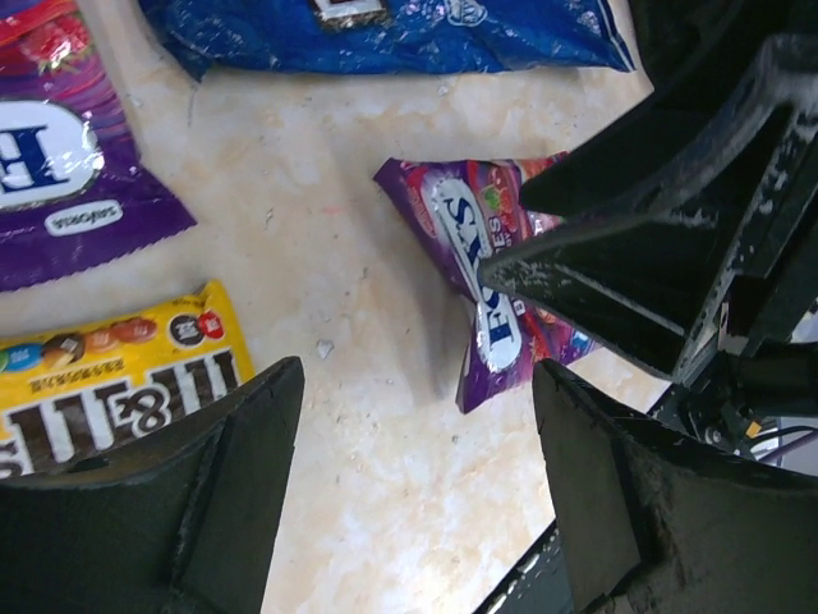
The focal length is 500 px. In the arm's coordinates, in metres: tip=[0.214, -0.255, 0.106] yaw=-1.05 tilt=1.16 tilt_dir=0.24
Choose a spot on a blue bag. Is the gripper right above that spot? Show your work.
Blue bag: pixel (364, 37)
Going straight down, the gripper lands at: (308, 386)
Error right in the picture ≈ 0.011 m
Error up in the picture ≈ 0.170 m
Picture right, in the arm's axes = (cos(yaw), sin(yaw)) = (cos(-1.05), sin(-1.05)) = (0.498, -0.867)
Picture up, in the arm's axes = (-sin(yaw), cos(yaw)) = (0.867, 0.498)
Move = error right × picture right + error up × picture up = 0.011 × (0.498, -0.867) + 0.170 × (0.867, 0.498) = (0.153, 0.075) m
New position = tip + move = (0.214, -0.255) + (0.153, 0.075) = (0.367, -0.180) m
Length of the move = √(0.153² + 0.075²) = 0.170 m
Lined up (within 0.02 m)? 0.170 ≥ 0.02, so no
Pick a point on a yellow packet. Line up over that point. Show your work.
Yellow packet: pixel (90, 389)
Going straight down, the gripper lands at: (308, 386)
Error right in the picture ≈ -0.084 m
Error up in the picture ≈ -0.005 m
Picture right, in the arm's axes = (cos(yaw), sin(yaw)) = (cos(-1.05), sin(-1.05)) = (0.498, -0.867)
Picture up, in the arm's axes = (-sin(yaw), cos(yaw)) = (0.867, 0.498)
Move = error right × picture right + error up × picture up = -0.084 × (0.498, -0.867) + (-0.005) × (0.867, 0.498) = (-0.046, 0.070) m
New position = tip + move = (0.214, -0.255) + (-0.046, 0.070) = (0.168, -0.185) m
Length of the move = √((-0.046)² + 0.070²) = 0.084 m
Lined up to begin with (within 0.02 m)? 0.084 ≥ 0.02, so no
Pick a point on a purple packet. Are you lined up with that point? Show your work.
Purple packet: pixel (81, 204)
Going straight down, the gripper lands at: (308, 386)
Error right in the picture ≈ -0.094 m
Error up in the picture ≈ 0.061 m
Picture right, in the arm's axes = (cos(yaw), sin(yaw)) = (cos(-1.05), sin(-1.05)) = (0.498, -0.867)
Picture up, in the arm's axes = (-sin(yaw), cos(yaw)) = (0.867, 0.498)
Move = error right × picture right + error up × picture up = -0.094 × (0.498, -0.867) + 0.061 × (0.867, 0.498) = (0.006, 0.112) m
New position = tip + move = (0.214, -0.255) + (0.006, 0.112) = (0.220, -0.143) m
Length of the move = √(0.006² + 0.112²) = 0.112 m
Lined up (within 0.02 m)? 0.112 ≥ 0.02, so no
